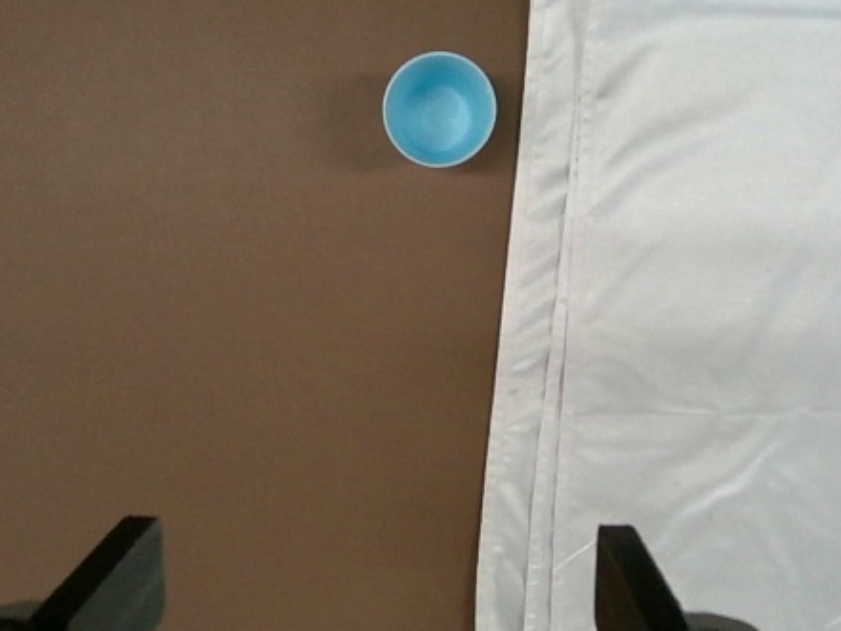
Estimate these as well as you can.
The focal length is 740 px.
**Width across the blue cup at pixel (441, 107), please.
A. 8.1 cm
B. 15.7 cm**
A

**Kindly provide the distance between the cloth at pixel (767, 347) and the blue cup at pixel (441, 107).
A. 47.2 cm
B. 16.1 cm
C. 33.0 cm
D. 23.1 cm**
C

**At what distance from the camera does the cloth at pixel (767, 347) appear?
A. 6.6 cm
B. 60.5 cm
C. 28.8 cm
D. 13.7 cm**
B

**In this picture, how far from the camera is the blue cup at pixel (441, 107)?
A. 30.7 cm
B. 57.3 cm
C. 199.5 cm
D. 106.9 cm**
B

